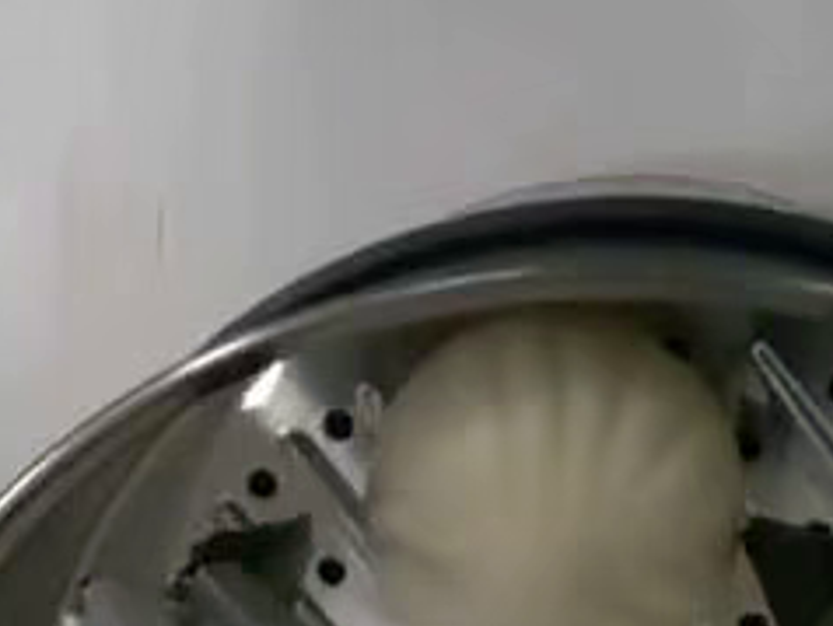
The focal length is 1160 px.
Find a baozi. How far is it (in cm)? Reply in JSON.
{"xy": [554, 480], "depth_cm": 23.2}
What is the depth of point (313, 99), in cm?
39.5
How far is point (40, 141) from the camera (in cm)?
41.0
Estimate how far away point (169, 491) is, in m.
0.26
